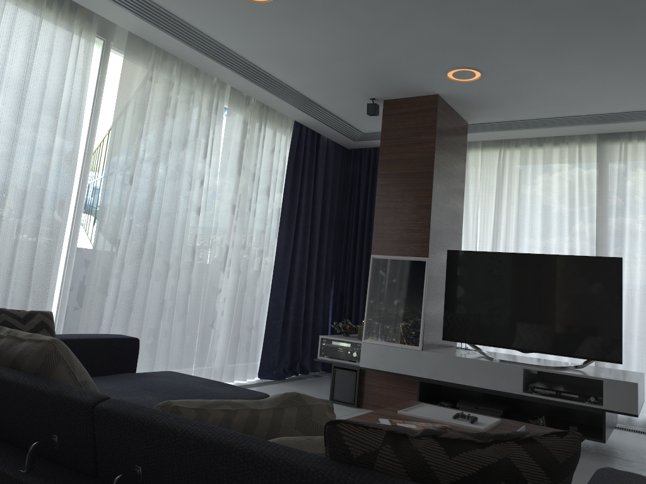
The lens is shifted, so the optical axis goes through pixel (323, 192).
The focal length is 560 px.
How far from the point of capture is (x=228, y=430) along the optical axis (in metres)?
1.02

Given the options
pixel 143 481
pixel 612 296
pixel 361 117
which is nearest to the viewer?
pixel 143 481

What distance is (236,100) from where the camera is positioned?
16.4 feet

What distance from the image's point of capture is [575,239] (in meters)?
5.20

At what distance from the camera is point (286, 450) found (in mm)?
937

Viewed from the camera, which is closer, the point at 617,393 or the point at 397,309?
the point at 617,393

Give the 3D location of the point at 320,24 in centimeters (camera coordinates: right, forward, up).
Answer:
(-1, 358, 108)

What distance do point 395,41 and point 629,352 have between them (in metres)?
3.37

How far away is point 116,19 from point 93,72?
0.43m

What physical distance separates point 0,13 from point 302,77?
213 centimetres

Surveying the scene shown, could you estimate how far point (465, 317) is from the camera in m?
4.25

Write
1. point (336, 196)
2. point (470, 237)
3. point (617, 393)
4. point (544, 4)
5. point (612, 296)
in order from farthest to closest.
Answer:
point (336, 196), point (470, 237), point (612, 296), point (617, 393), point (544, 4)

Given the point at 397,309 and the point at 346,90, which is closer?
the point at 397,309

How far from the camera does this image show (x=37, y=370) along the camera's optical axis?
138 centimetres

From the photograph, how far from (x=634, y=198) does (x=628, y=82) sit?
4.65 ft

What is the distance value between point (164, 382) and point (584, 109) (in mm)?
3817

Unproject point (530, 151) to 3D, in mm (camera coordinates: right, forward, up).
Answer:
(2088, 5614, 411)

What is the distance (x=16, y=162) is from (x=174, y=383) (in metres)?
1.68

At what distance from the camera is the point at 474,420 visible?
2.54 metres

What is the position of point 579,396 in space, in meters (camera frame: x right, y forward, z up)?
(1.64, 3.57, -1.31)

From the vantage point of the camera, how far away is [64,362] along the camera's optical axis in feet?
4.60

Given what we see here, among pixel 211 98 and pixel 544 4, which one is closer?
pixel 544 4

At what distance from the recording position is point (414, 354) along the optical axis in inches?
165
